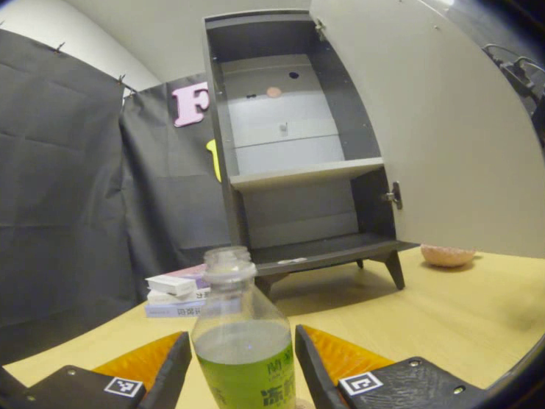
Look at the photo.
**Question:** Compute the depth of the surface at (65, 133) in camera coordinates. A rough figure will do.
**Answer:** Approximately 0.74 meters

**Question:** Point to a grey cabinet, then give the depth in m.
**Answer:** (291, 161), 0.78 meters

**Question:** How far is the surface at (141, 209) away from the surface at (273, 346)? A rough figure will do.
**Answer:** Approximately 1.14 meters

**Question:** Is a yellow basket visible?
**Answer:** No

